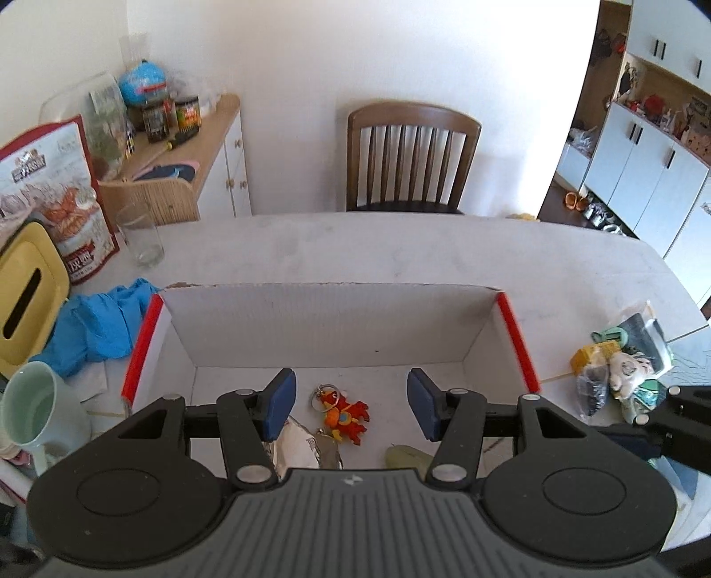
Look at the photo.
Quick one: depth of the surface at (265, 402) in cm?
approx. 9.4 centimeters

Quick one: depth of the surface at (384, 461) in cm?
approx. 25.9 centimeters

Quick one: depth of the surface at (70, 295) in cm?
approx. 34.8 centimeters

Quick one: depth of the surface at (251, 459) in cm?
approx. 6.4 centimeters

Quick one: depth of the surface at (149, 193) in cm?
approx. 43.5 centimeters

